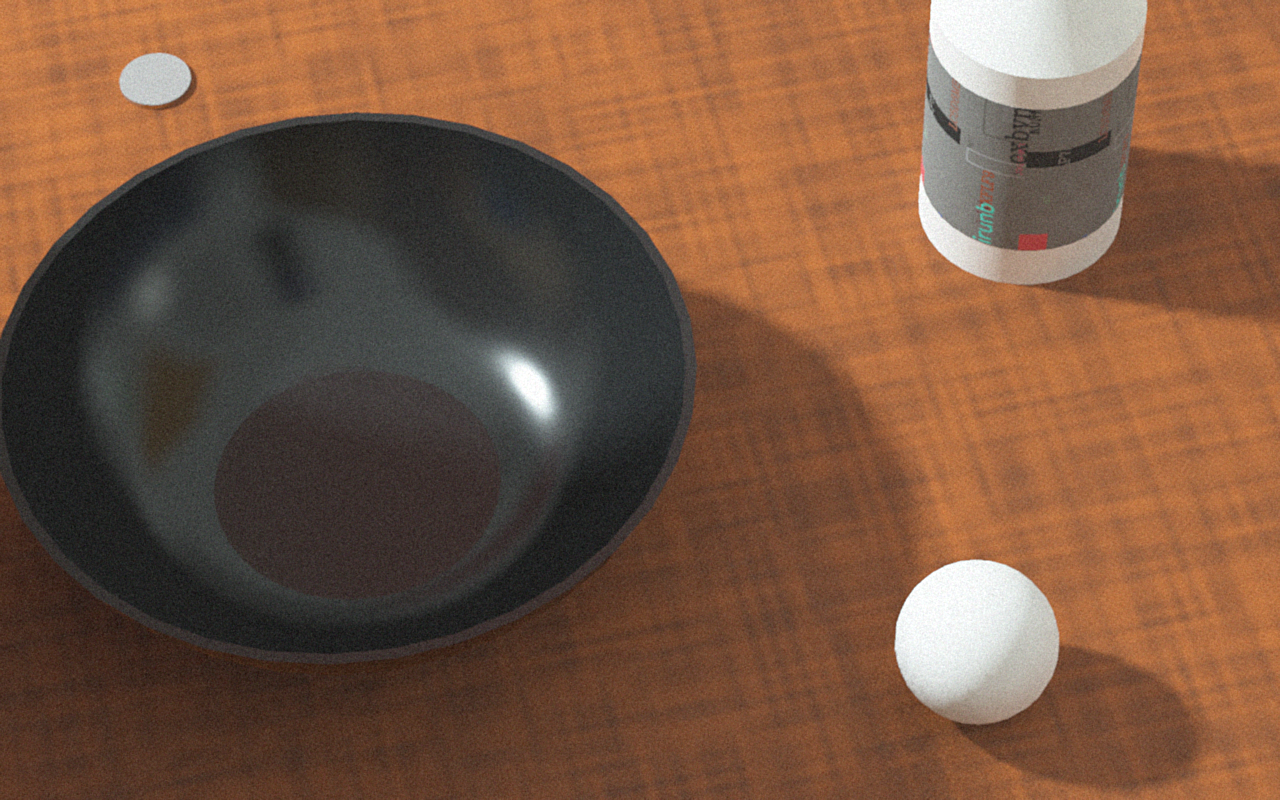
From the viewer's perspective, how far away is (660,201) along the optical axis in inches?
43.90

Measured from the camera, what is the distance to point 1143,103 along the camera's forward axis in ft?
3.728

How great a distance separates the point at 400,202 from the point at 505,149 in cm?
3.7

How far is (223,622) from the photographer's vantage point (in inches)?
39.62

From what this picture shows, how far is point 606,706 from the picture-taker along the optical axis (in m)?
1.004

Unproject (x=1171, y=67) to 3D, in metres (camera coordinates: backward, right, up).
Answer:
(-1.145, 0.161, 0.101)

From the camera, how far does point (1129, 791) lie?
985 millimetres

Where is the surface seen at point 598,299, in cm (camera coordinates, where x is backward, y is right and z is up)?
(-105.1, -1.2, 2.8)

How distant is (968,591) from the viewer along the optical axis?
973mm

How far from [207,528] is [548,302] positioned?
0.378 feet

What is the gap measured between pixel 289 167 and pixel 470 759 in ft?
0.609

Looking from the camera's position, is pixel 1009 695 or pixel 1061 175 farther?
pixel 1061 175

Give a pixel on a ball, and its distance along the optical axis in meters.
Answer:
[977, 642], 0.968 meters

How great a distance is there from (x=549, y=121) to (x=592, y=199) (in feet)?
0.307

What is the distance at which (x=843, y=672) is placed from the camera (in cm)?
101.0

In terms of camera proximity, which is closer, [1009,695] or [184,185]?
[1009,695]

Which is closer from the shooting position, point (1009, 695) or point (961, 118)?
point (1009, 695)

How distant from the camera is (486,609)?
3.306 feet
